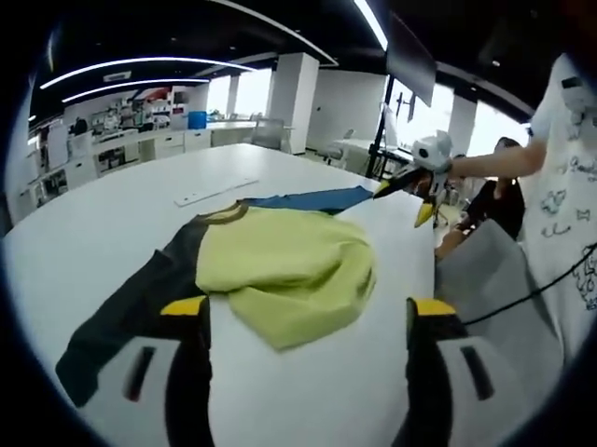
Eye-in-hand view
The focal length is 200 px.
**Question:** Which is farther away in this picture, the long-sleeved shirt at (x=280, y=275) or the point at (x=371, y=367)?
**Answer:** The long-sleeved shirt at (x=280, y=275) is further away.

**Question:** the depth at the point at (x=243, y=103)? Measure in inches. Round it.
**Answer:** I'd estimate 209 in.

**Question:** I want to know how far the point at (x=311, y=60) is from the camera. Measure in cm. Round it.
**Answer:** 364 cm or so.

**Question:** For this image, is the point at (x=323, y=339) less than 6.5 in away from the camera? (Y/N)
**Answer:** N.

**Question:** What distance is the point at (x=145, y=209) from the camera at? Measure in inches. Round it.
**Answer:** About 15 in.

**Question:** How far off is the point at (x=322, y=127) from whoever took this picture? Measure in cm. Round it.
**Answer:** Around 508 cm.

